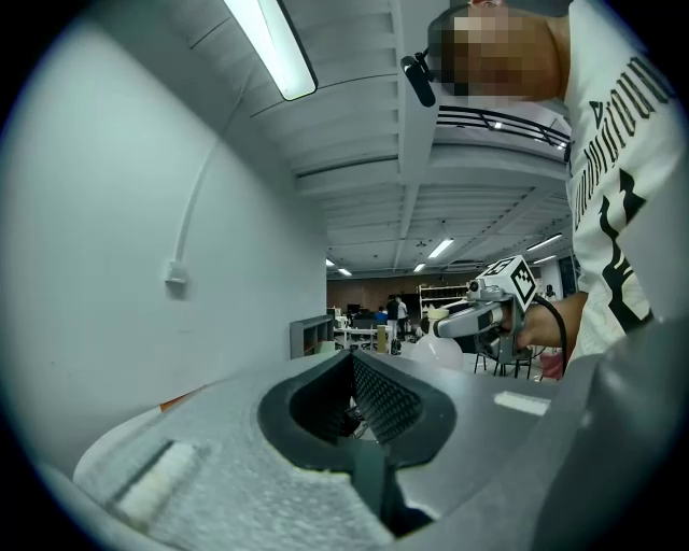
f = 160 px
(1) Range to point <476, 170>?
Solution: ~1.19 meters
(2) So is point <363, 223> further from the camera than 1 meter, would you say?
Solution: yep
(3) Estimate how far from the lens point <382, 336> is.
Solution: ~3.78 meters
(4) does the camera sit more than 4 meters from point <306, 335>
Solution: nope
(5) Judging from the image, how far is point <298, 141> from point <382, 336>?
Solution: ~3.99 meters
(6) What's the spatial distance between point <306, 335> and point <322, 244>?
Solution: ~1.41 meters
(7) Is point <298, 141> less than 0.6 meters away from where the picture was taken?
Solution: nope
